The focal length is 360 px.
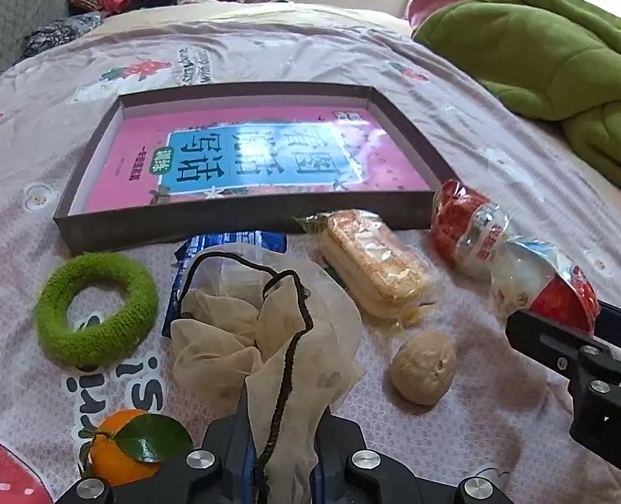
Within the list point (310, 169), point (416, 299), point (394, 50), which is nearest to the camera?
point (416, 299)

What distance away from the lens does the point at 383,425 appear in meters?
0.143

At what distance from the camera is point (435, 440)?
0.140 m

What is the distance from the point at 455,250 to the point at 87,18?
148.5cm

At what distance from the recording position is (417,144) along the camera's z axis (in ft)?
1.079

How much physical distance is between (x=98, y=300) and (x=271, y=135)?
0.742 feet

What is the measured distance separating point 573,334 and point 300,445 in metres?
0.114

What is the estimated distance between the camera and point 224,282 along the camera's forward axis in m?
0.140

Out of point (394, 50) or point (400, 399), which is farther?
point (394, 50)

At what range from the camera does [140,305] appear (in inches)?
6.63

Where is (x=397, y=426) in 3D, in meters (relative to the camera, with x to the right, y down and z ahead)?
(0.040, 0.076, 0.144)

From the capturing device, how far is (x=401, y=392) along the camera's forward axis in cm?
15.2

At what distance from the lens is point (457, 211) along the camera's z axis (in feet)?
0.727

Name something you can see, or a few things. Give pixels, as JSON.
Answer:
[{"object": "beige mesh pouch", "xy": [264, 328]}]

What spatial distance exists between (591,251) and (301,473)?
13.25 inches

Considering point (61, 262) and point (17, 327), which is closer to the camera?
point (17, 327)

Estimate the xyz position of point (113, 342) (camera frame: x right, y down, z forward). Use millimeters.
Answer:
(-95, 42, 153)

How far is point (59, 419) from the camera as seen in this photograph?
129 millimetres
